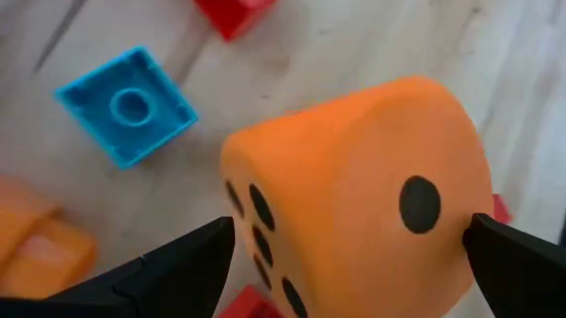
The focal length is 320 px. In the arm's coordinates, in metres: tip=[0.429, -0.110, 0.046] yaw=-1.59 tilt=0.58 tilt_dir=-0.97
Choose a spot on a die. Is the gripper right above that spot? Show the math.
Die: at (358, 177)
Spot straight below the gripper: (349, 228)
Offset right in the image ~ -0.011 m (measured parallel to the ground, though from here the point appears right of the landing spot)
Offset up in the image ~ 0.018 m
Image right, in the arm's axes = (cos(yaw), sin(yaw)) = (cos(-1.59), sin(-1.59)) = (-0.019, -1.000)
Image up, in the arm's axes = (-sin(yaw), cos(yaw)) = (1.000, -0.019)
Move = offset right * image right + offset up * image up = -0.011 * (-0.019, -1.000) + 0.018 * (1.000, -0.019) = (0.018, 0.011) m
New position = tip + move = (0.429, -0.110) + (0.018, 0.011) = (0.447, -0.099) m
Length of the move = sqrt(0.018**2 + 0.011**2) = 0.021 m
Lined up (within 0.02 m)? 0.021 >= 0.02, so no
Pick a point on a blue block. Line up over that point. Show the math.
Blue block: at (124, 100)
Spot straight below the gripper: (349, 228)
Offset right in the image ~ -0.069 m
Offset up in the image ~ 0.045 m
Image right, in the arm's axes = (cos(yaw), sin(yaw)) = (cos(-1.59), sin(-1.59)) = (-0.019, -1.000)
Image up, in the arm's axes = (-sin(yaw), cos(yaw)) = (1.000, -0.019)
Move = offset right * image right + offset up * image up = -0.069 * (-0.019, -1.000) + 0.045 * (1.000, -0.019) = (0.046, 0.068) m
New position = tip + move = (0.429, -0.110) + (0.046, 0.068) = (0.475, -0.042) m
Length of the move = sqrt(0.046**2 + 0.068**2) = 0.082 m
Already lined up (within 0.02 m)? 0.082 >= 0.02, so no
